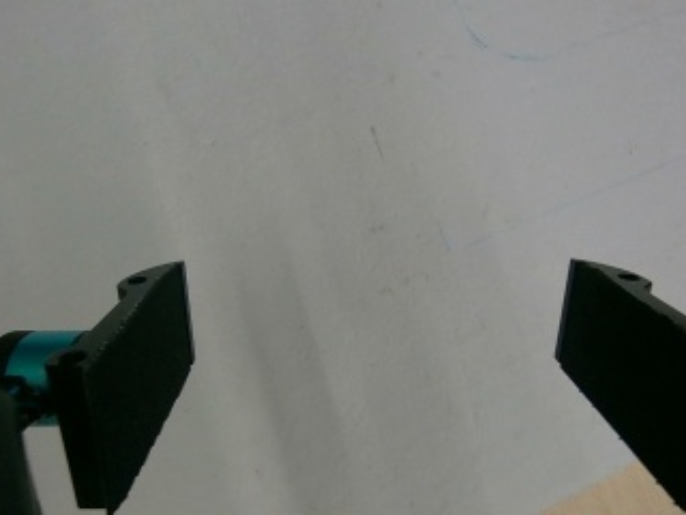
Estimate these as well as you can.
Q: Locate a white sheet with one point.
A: (322,162)
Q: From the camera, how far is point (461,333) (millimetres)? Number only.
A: 213
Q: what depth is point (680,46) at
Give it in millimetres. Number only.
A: 252
